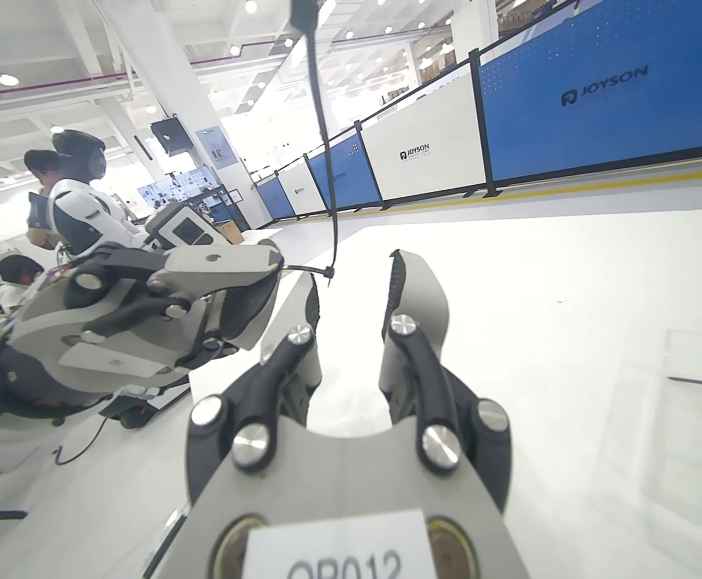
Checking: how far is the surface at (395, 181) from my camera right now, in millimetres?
Roughly 2934mm.
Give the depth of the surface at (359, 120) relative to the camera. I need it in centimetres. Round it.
It's about 278cm away.
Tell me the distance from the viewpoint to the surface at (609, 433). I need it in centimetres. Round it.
16cm, roughly.
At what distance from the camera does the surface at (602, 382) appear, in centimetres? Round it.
About 19cm from the camera.
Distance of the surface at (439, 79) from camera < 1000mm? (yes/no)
no
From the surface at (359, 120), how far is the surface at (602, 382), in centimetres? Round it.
About 317cm apart.
